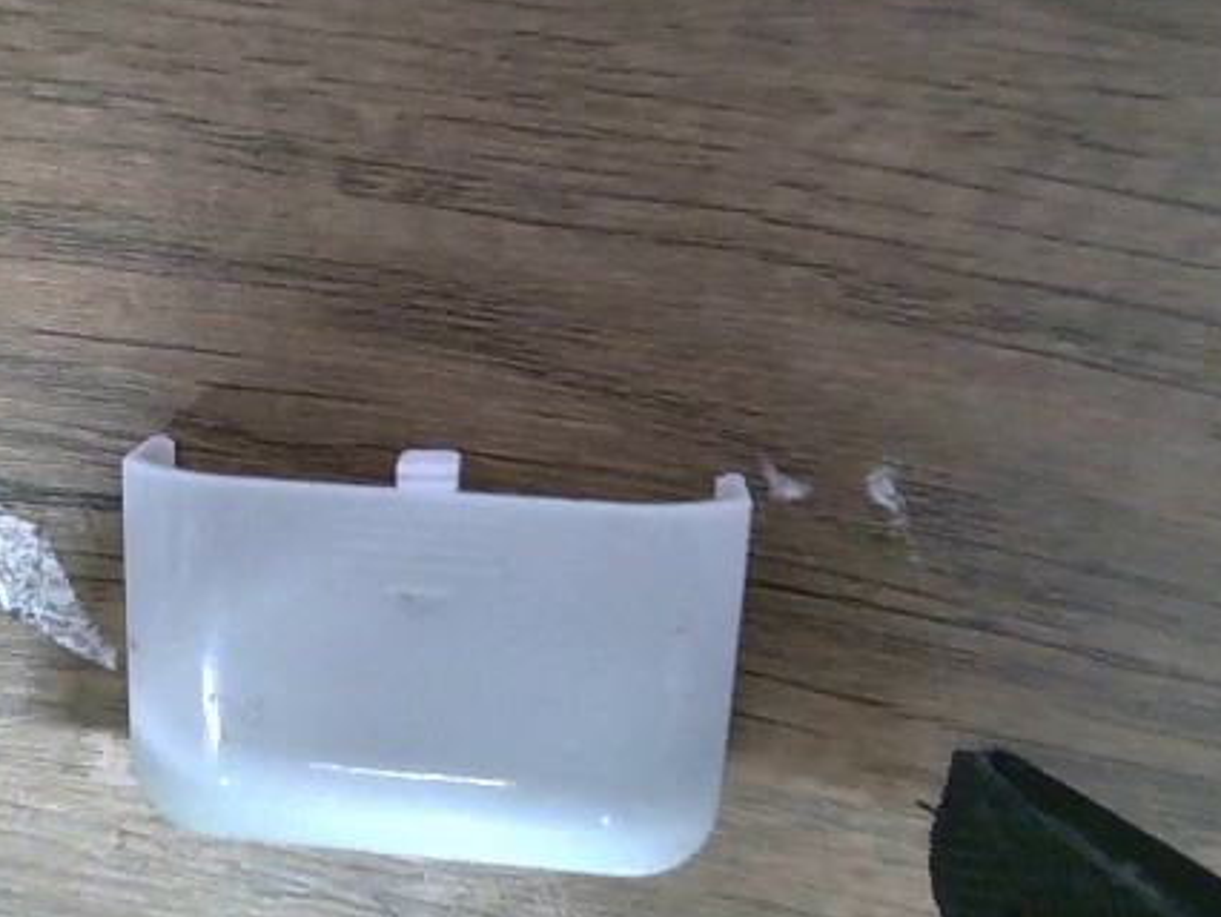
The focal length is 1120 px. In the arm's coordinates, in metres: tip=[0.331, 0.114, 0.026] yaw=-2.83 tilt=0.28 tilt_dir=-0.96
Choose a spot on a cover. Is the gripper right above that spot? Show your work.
Cover: at (434, 663)
Spot straight below the gripper: (484, 810)
Gap right in the picture: about -0.004 m
Gap up in the picture: about 0.013 m
Picture right, in the arm's axes = (cos(yaw), sin(yaw)) = (cos(-2.83), sin(-2.83)) = (-0.952, -0.307)
Picture up, in the arm's axes = (-sin(yaw), cos(yaw)) = (0.307, -0.952)
Move = gap right * picture right + gap up * picture up = -0.004 * (-0.952, -0.307) + 0.013 * (0.307, -0.952) = (0.008, -0.011) m
New position = tip + move = (0.331, 0.114) + (0.008, -0.011) = (0.339, 0.103) m
Distance to move = sqrt(0.008^2 + (-0.011)^2) = 0.014 m
Lined up (within 0.02 m)? 0.014 < 0.02, so yes
